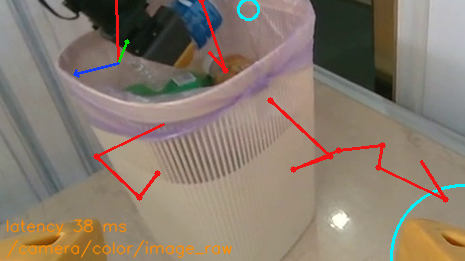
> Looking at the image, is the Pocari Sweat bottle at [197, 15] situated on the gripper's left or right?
left
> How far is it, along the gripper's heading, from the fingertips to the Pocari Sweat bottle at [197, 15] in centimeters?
42.3
